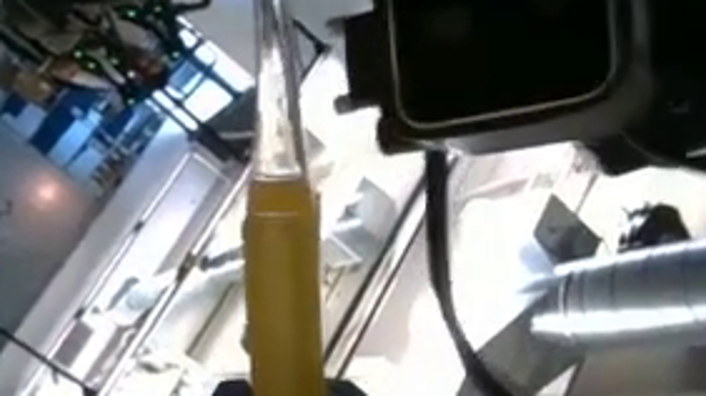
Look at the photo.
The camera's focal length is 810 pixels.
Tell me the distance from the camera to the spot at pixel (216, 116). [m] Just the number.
4.05
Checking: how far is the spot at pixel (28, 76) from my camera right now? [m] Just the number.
3.80
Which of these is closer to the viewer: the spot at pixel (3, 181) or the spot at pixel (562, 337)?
spot at pixel (562, 337)
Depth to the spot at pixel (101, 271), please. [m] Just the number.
3.75
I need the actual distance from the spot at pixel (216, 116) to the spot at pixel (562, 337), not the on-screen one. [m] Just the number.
2.26
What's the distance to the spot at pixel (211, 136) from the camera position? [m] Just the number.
4.09
